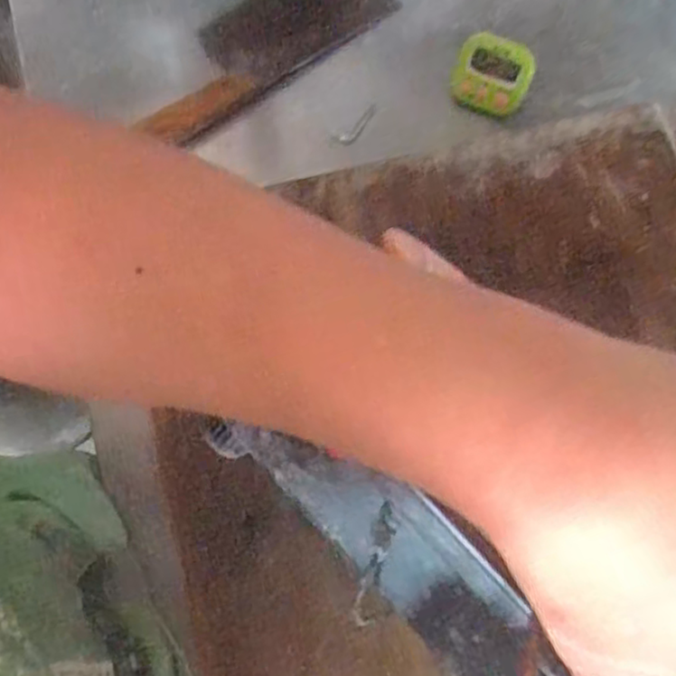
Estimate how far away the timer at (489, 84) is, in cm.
58.3
